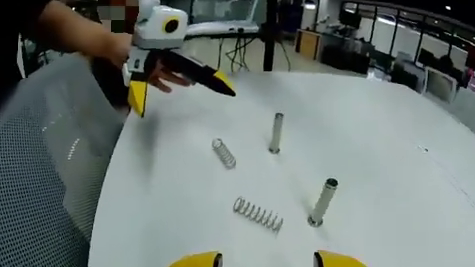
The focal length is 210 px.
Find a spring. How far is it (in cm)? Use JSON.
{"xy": [248, 210], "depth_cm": 21.6}
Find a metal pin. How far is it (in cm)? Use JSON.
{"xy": [315, 218], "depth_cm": 20.2}
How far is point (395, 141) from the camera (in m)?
0.380
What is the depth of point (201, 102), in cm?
42.3
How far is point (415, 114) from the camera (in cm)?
56.1
